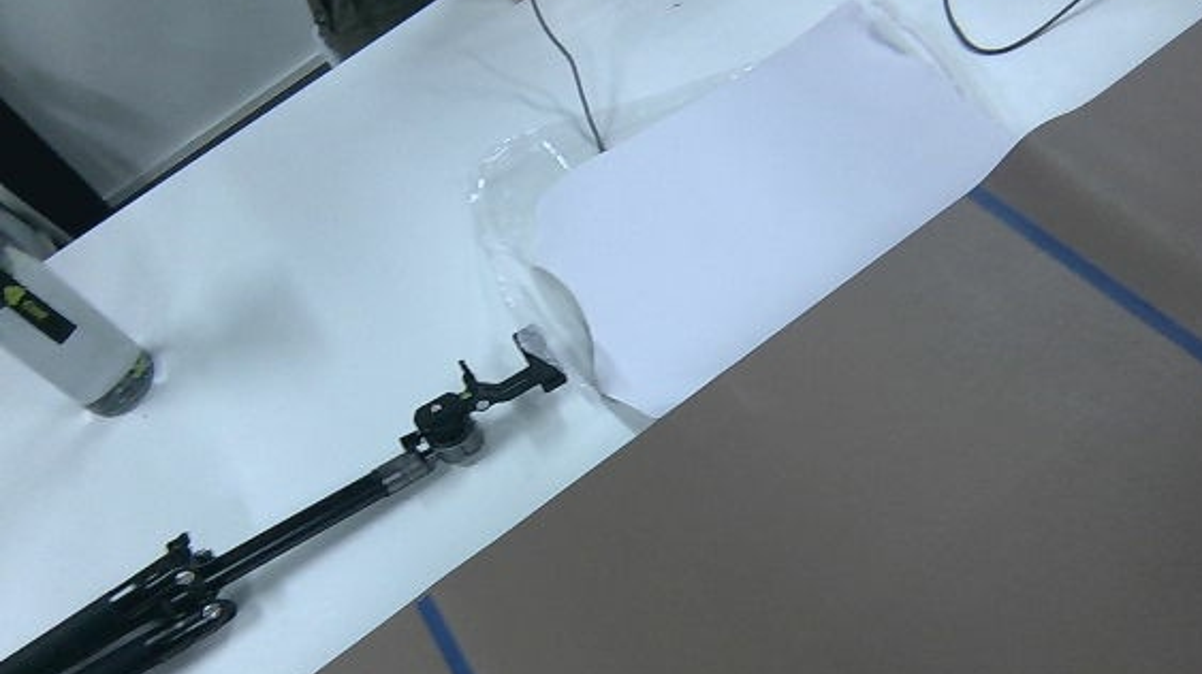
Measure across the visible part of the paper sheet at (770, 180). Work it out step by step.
True size: about 34.0 cm
Endpoints: (585, 316), (929, 66)
Size in the image = sqrt((929 - 585)^2 + (316 - 66)^2) = 425 px
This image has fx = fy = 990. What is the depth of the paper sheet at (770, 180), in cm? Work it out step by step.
Distance from the camera = focal length * true size / size in the image = 990 * 34.0 / 425 = 79.2 cm
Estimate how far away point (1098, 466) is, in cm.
49.3
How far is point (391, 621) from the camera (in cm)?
55.4
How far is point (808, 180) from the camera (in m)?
0.77
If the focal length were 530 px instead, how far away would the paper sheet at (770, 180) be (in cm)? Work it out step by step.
Distance from the camera = focal length * true size / size in the image = 530 * 34.0 / 425 = 42.4 cm
